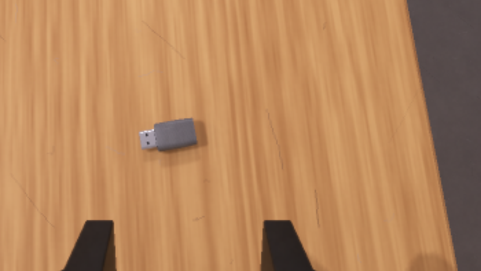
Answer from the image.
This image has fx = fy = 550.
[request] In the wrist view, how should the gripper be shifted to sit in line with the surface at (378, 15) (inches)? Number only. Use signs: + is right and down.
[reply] [3.5, -1.6]
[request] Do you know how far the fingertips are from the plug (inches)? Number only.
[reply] 3.3
